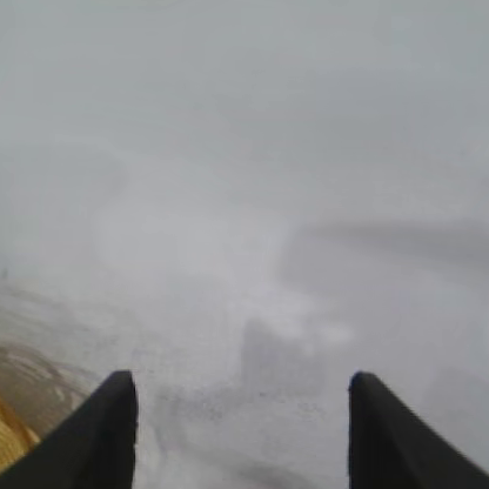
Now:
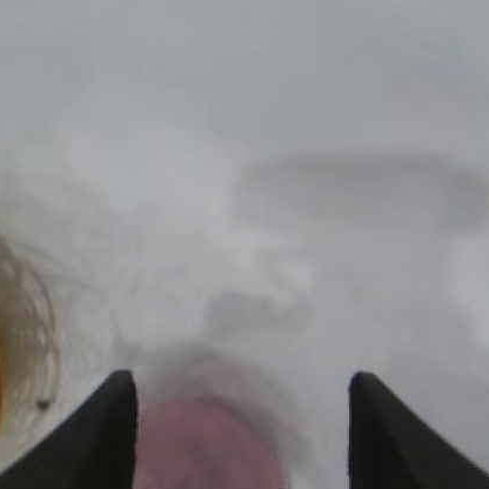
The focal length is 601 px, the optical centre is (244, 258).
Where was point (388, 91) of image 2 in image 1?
[401, 201]
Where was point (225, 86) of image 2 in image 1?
[248, 208]
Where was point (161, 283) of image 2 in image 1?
[201, 397]
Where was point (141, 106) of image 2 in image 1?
[174, 232]
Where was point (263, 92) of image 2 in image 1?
[284, 210]
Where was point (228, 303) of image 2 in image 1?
[267, 414]
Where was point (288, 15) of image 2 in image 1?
[301, 141]
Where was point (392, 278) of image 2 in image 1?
[425, 379]
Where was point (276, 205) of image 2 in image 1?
[305, 314]
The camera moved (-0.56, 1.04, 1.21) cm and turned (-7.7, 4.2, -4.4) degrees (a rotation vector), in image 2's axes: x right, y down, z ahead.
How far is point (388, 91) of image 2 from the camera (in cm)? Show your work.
Match in image 1: (401, 201)
Lens distortion: small
Without the rotation = (401, 201) rotated by (7.7, -4.2, 4.4) degrees = (364, 130)
Parallax in y = 130 − 91 = 39 px
Pixels from centre = 130 − 258 = -128 px
Depth = (focal length × move down − pixels from centre × move ahead) / parallax = (601 × 1.04 − (-128) × 1.21) / 39 = (625.04 − (-154.88)) / 39 = 779.92 / 39 = 20.0 cm
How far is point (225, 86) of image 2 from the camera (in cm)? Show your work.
Match in image 1: (248, 208)
Lens distortion: small
Without the rotation = (248, 208) rotated by (7.7, -4.2, 4.4) degrees = (211, 124)
Parallax in y = 124 − 86 = 38 px
Pixels from centre = 124 − 258 = -134 px
Depth = (focal length × move down − pixels from centre × move ahead) / parallax = (601 × 1.04 − (-134) × 1.21) / 38 = (625.04 − (-162.14)) / 38 = 787.18 / 38 = 20.7 cm
